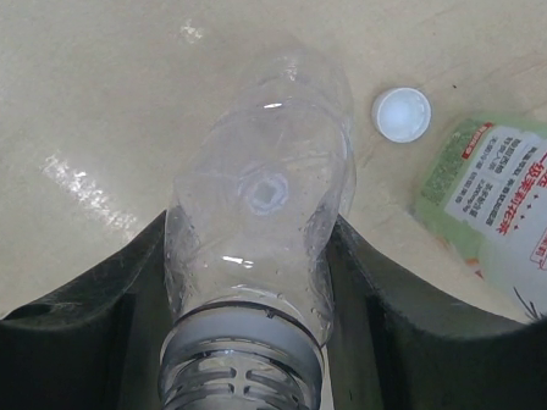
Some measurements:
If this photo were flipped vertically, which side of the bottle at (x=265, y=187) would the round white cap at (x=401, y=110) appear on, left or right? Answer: Right
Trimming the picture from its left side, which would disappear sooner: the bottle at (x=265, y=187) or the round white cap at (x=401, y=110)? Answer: The bottle
